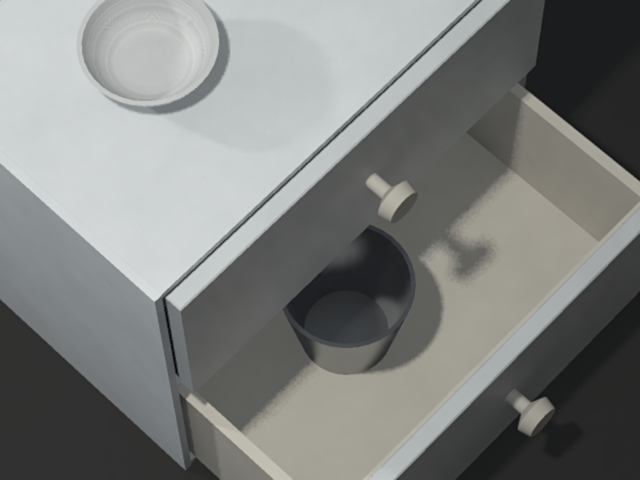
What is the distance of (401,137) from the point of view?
145.4cm

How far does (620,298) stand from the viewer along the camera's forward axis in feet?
5.308

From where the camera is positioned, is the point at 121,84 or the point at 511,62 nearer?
the point at 121,84

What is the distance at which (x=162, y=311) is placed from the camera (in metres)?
1.370

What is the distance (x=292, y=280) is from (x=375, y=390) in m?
0.174

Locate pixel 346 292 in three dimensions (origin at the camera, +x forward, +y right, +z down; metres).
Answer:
(1.648, 0.018, 0.036)

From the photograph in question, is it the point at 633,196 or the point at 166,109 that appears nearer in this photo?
the point at 166,109

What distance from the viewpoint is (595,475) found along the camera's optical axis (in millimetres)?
1604

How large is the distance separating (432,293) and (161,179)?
32.5 centimetres

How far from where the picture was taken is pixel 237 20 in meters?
1.426

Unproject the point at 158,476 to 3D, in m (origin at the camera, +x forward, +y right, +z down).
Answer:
(1.607, -0.108, 0.158)

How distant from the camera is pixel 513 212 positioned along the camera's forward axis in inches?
65.99

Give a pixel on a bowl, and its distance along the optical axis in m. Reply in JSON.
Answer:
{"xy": [147, 49], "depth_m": 1.414}

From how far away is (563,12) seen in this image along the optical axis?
1.753 m

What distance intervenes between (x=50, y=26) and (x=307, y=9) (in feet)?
0.500

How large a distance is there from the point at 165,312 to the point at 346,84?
0.557 ft

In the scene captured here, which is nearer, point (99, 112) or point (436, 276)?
point (99, 112)

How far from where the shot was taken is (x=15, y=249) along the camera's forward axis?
59.74 inches
